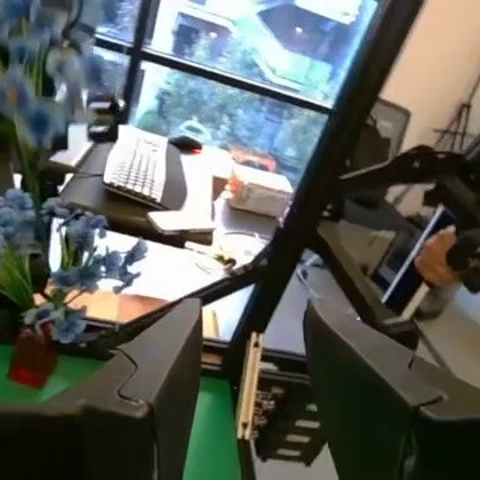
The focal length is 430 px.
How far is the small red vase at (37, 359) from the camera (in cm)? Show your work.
Actual span ≈ 6.2 cm
Opposite edges: (12, 351), (55, 365)
Span in pixels = √((55 − 12)² + (365 − 351)²) = 45 px
Depth = focal length × actual span / span in pixels = 430 × 6.2 / 45 = 59.2 cm
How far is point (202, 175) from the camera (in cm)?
124.1
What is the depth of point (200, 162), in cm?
133.7
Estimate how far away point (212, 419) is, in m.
0.644
